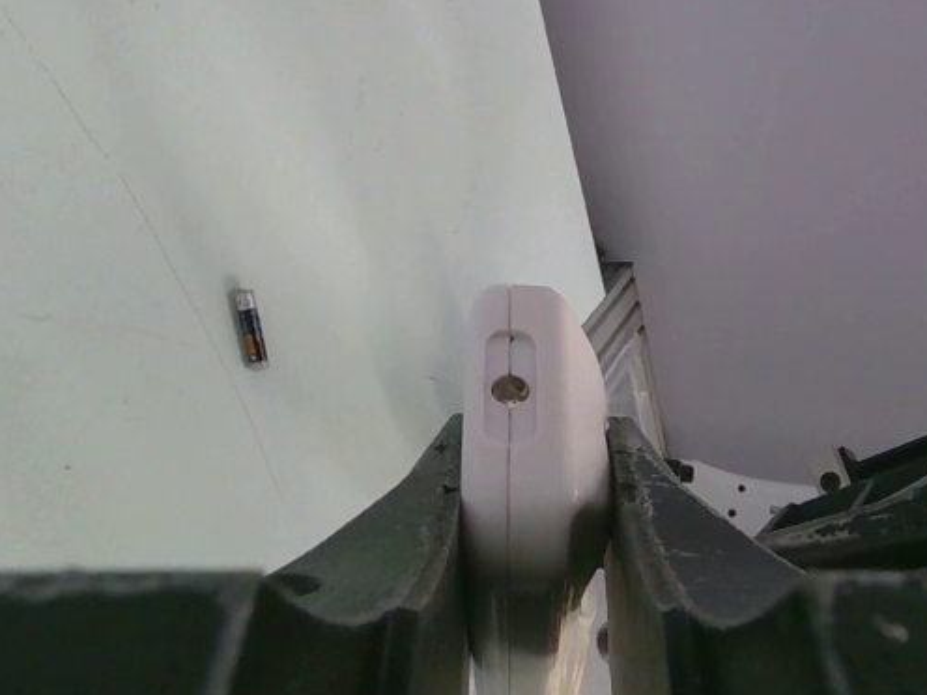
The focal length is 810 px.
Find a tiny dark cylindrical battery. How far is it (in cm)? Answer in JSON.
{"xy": [255, 354], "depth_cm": 42.5}
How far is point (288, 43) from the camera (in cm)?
44.6
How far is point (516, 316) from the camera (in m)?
0.121
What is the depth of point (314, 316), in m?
0.467
